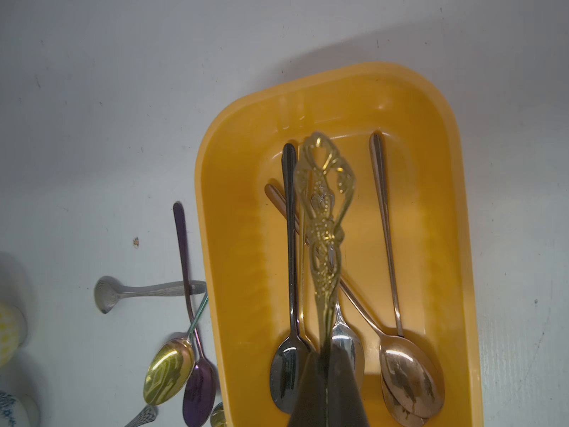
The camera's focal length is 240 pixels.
**farther from camera: the surface at [330, 342] than the surface at [261, 342]?**
Nope

**Roughly how far is the surface at [257, 127] from the surface at [231, 225] in the actual scene? A rough figure will do.**
3 in

**Give me the depth of the surface at [292, 29]. A rough figure will do.**
9 in

**What's the straight distance from the surface at [517, 321] over to the surface at [330, 342]? A rough figure will do.**
7 in

**Tell me the distance from the viewpoint to the surface at [536, 233]. A rough figure will do.**
6 in

**Camera-to-surface at [257, 127] range? A rough figure will do.**
7 in

**What's the camera's distance to the surface at [517, 321]? A rough figure will do.**
6 in

